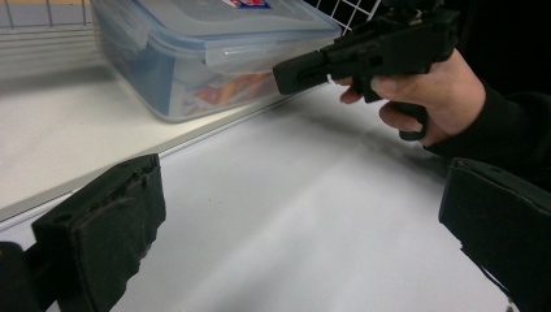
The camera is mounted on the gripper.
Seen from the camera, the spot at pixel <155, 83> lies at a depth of 191mm.
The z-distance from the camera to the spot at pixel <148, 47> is 181mm.
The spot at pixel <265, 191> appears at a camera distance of 210mm.
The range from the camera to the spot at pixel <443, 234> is 242mm.
